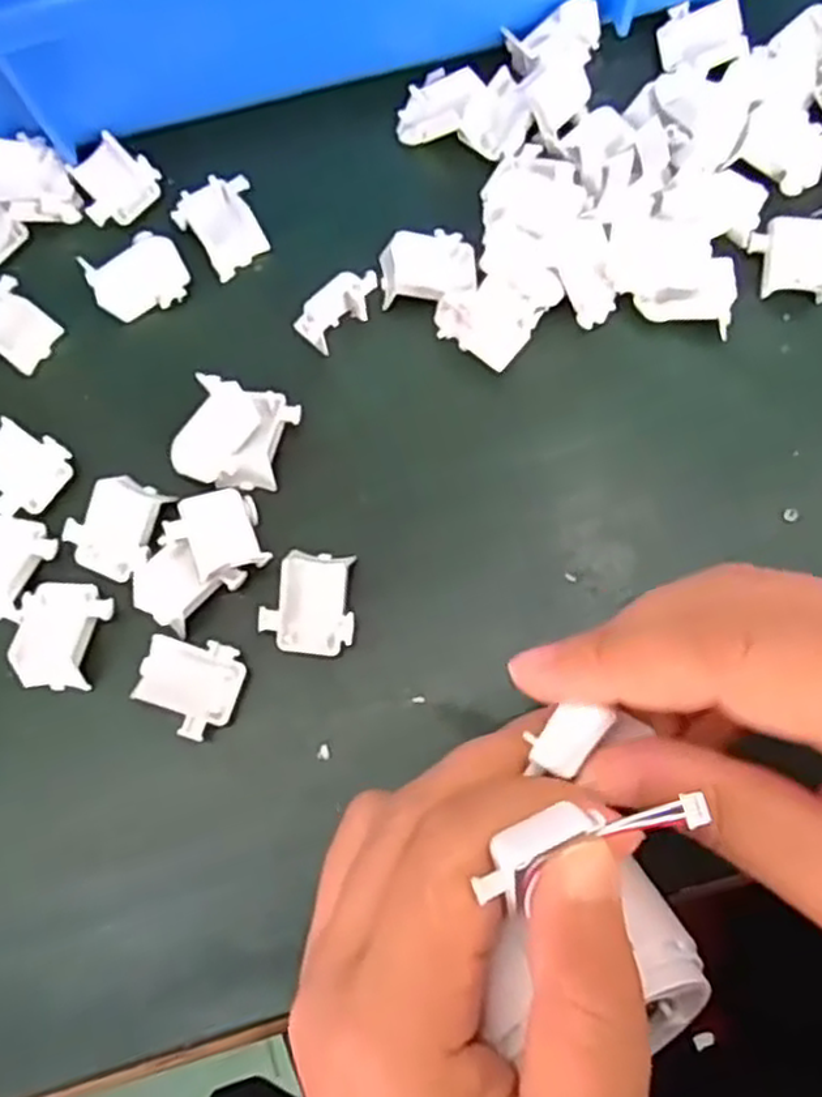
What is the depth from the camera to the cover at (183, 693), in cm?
26.5
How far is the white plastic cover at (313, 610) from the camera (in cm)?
27.2
